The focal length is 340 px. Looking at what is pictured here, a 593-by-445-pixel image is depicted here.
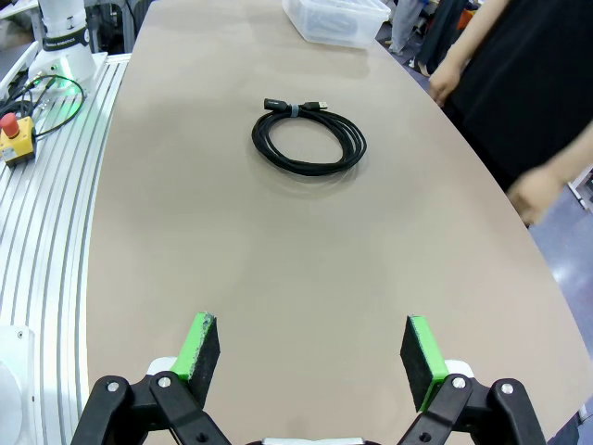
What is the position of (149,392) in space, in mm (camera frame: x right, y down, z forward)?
(-46, 50, 88)

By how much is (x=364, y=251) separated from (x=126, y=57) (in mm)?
910

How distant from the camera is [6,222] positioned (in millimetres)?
445

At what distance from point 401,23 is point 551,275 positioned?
122.98 inches

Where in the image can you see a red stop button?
(14, 125)

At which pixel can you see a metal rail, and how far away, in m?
(46, 241), 0.447 m

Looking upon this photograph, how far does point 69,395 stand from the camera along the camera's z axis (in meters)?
0.329

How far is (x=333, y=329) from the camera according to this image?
1.004 ft

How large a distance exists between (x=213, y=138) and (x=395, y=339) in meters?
0.335

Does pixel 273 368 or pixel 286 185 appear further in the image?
pixel 286 185

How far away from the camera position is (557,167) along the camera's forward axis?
1.675 ft

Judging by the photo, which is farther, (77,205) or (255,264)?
(77,205)

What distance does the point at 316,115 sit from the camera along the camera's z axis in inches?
19.10

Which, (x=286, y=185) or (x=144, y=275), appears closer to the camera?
(x=144, y=275)

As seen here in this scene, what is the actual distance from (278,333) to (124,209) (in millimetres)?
215

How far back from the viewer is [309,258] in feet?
1.143

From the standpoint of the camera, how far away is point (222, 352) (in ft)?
0.903

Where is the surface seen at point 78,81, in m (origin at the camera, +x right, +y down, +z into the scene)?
(-0.570, -0.385, 0.682)

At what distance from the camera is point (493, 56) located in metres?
0.588
